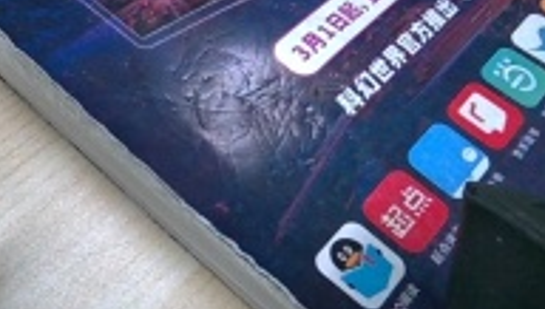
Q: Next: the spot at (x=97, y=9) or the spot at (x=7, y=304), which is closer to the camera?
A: spot at (x=7, y=304)
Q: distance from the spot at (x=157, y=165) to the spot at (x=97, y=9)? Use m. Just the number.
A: 0.038
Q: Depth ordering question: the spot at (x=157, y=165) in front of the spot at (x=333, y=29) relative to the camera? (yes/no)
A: yes
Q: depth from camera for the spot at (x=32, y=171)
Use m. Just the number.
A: 0.111
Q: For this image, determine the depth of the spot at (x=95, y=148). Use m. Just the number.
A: 0.110
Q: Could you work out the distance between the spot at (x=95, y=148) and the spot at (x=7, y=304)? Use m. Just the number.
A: 0.032
